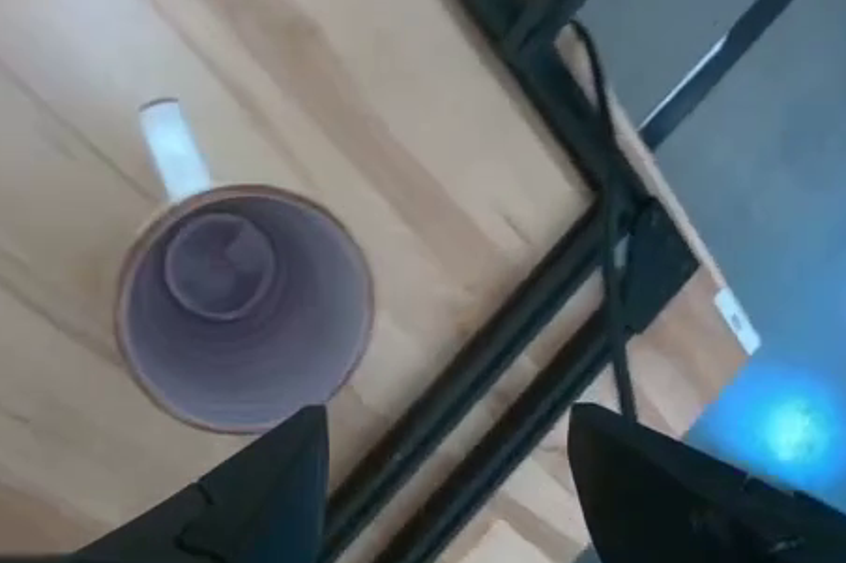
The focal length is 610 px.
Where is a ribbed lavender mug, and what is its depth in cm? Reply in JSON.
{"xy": [246, 283], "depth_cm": 29.5}
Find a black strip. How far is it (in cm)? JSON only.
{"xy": [736, 47], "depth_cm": 132.8}
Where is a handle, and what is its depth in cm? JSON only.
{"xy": [175, 152], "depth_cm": 19.9}
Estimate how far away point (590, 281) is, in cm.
36.4
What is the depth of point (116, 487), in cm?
30.4
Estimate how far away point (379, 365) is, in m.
0.340
